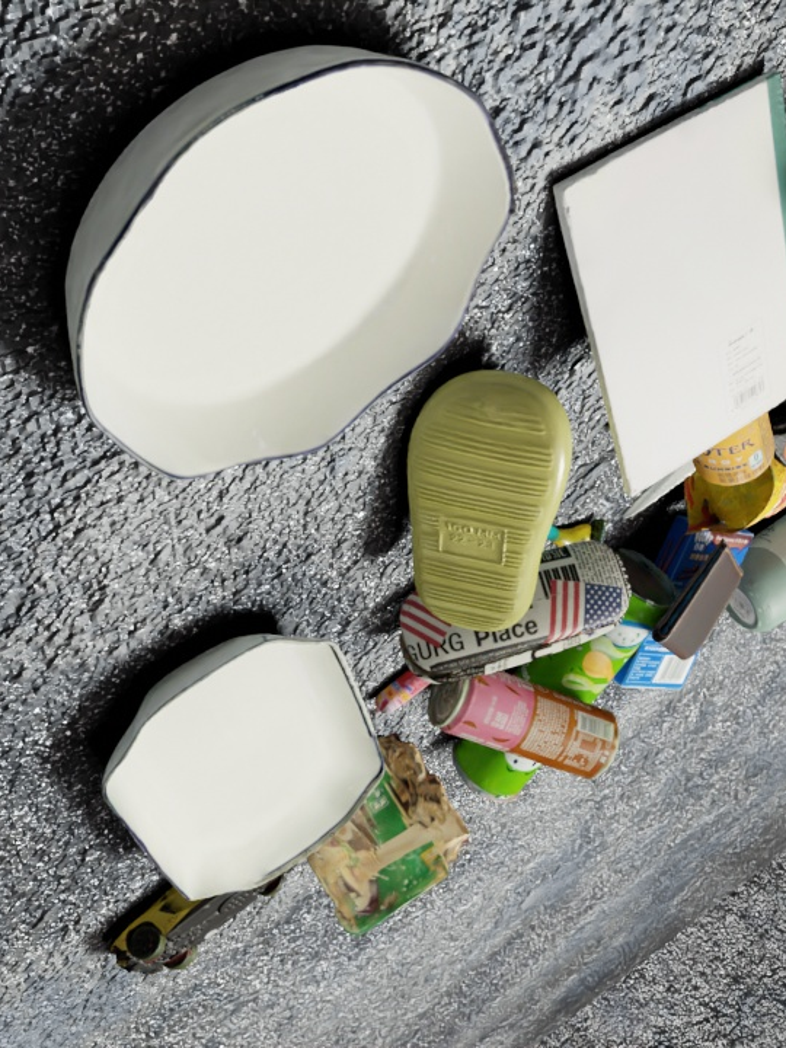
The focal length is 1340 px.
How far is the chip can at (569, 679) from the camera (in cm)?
110.8
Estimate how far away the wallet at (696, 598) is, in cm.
109.2
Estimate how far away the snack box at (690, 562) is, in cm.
115.5
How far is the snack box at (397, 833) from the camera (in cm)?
102.3
